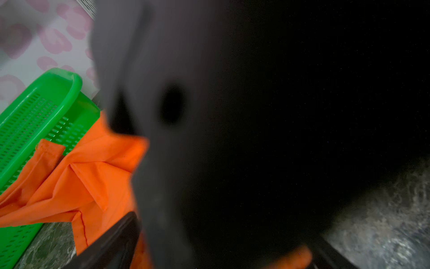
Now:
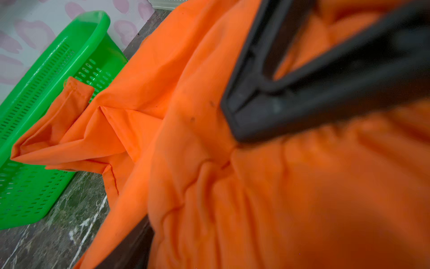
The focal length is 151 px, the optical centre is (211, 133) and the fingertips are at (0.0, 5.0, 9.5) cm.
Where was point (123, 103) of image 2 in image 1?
[93, 158]
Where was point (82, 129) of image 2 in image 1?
[51, 187]
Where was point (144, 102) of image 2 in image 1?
[112, 155]
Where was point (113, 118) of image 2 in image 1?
[82, 173]
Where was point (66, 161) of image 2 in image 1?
[33, 220]
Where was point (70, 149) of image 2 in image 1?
[38, 210]
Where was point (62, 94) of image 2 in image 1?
[34, 158]
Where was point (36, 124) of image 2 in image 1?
[7, 191]
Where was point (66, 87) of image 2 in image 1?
[37, 150]
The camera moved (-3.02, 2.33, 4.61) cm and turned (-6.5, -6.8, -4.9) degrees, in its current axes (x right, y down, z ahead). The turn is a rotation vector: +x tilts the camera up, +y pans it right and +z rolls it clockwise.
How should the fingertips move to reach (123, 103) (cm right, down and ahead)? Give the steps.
Same point in image 1: (93, 158)
Lens distortion: small, but non-square pixels can throw off triangulation
Depth by eye ~ 17.3 cm
Right of the camera ~ -10.1 cm
Down from the camera ~ -3.2 cm
From the fingertips = (right, down, depth) - fingertips = (-10.1, -3.2, 17.3) - (0.0, 5.0, 9.5) = (-10.1, -8.2, 7.8) cm
Between the fingers? no
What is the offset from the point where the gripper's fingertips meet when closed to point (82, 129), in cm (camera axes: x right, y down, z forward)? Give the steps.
Same point in image 1: (51, 187)
Lens distortion: small, but non-square pixels can throw off triangulation
Depth by eye ~ 17.1 cm
Right of the camera = (x - centre x) * depth / focal length = (82 - 211) * 17.1 / 151 = -14.6 cm
Down from the camera = (y - centre y) * depth / focal length = (129 - 133) * 17.1 / 151 = -0.5 cm
From the fingertips = (right, down, depth) - fingertips = (-14.6, -0.5, 17.1) - (0.0, 5.0, 9.5) = (-14.6, -5.5, 7.6) cm
Between the fingers? no
